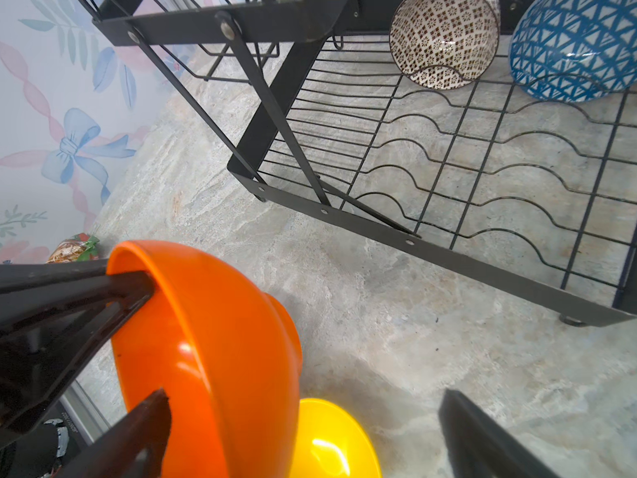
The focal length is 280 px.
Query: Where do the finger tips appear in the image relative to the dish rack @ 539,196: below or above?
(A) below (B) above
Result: A
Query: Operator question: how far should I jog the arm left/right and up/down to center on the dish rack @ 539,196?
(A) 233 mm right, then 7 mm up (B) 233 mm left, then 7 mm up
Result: A
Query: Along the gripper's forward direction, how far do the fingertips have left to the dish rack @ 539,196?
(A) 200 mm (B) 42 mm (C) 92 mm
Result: A
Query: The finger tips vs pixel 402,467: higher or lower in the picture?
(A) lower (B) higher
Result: B
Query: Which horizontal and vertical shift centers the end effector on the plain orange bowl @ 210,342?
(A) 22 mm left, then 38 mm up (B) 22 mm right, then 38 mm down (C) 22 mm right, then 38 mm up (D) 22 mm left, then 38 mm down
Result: A
